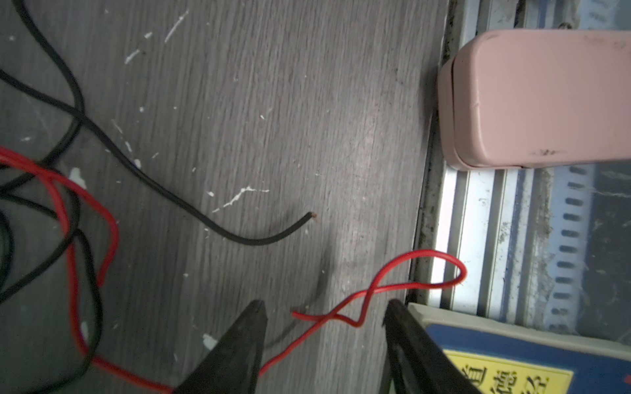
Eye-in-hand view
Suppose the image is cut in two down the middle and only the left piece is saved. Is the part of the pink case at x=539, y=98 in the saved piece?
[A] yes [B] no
[B] no
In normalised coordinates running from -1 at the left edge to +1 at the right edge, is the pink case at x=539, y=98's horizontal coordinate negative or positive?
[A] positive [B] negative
[A] positive
